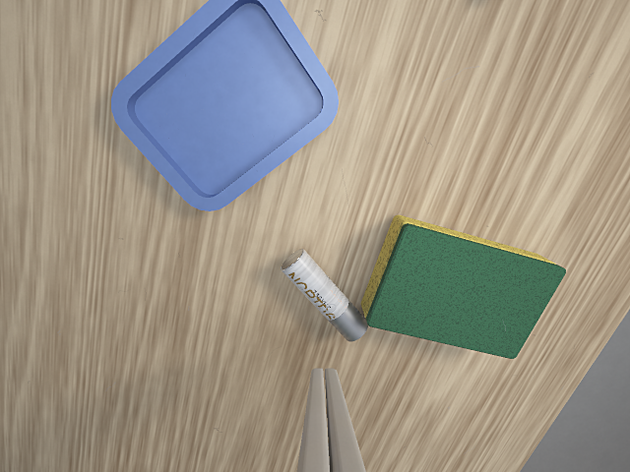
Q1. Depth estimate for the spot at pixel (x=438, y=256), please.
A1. 0.176 m

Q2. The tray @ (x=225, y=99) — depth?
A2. 0.166 m

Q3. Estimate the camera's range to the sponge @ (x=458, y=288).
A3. 0.183 m

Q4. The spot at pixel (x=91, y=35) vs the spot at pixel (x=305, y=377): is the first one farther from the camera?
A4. No

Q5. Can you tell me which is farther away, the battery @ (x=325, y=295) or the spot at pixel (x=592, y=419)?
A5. The spot at pixel (x=592, y=419)

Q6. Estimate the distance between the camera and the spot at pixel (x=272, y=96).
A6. 0.166 m

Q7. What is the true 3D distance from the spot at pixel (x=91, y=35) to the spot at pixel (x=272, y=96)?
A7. 0.091 m

